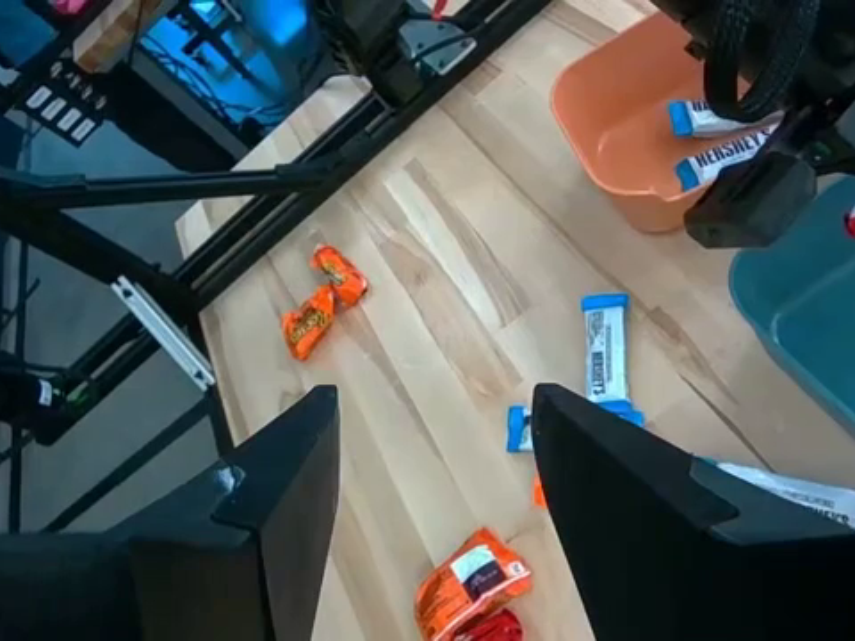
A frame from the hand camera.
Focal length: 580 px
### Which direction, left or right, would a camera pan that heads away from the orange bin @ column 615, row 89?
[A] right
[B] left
[B]

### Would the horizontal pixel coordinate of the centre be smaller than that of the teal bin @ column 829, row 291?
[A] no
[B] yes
[B]

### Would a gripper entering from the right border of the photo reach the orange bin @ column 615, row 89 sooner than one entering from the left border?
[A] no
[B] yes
[B]

